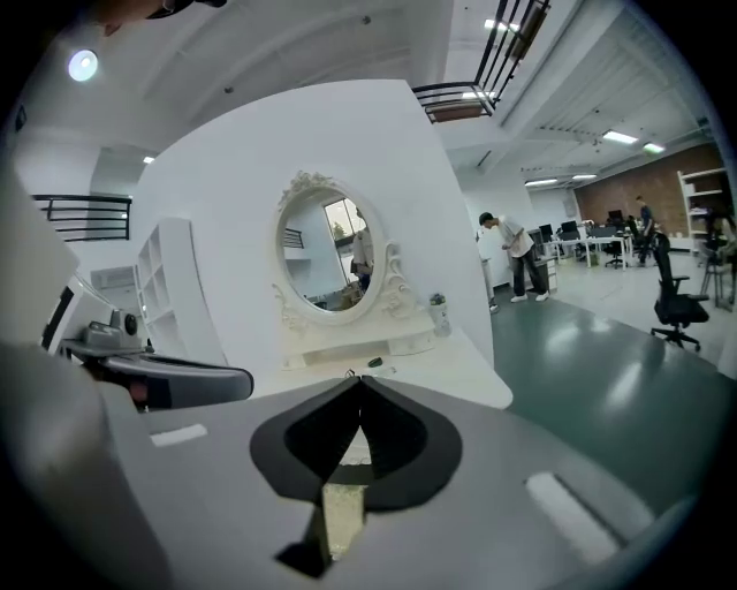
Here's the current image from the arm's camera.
the spot at [486, 353] range from camera: 69cm
the spot at [486, 353] to the spot at [509, 205] dist: 364cm
the spot at [253, 242] depth: 84cm
range to the spot at [323, 136]: 67cm
the spot at [509, 205] vs the spot at [257, 372] farther: the spot at [509, 205]
the spot at [515, 198] depth beyond the spot at [242, 290]: 169cm
the spot at [323, 136] → the spot at [515, 198] length: 391cm
